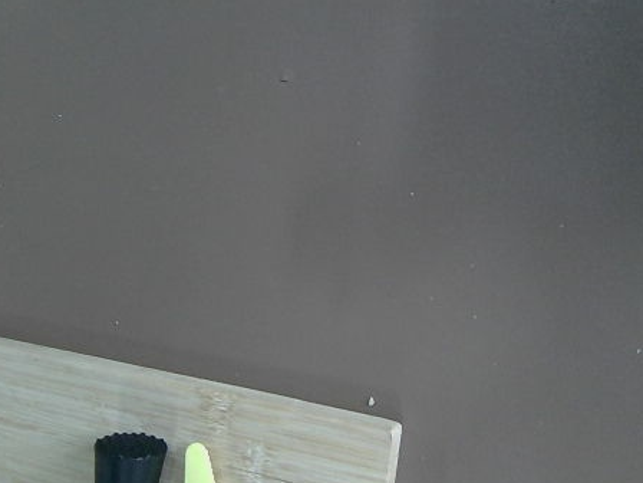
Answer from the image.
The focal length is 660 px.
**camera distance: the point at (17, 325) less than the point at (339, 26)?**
No

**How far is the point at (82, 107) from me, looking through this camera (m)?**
0.366 metres

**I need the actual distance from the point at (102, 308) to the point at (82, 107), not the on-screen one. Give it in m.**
0.109 metres

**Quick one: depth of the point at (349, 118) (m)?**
0.317 metres

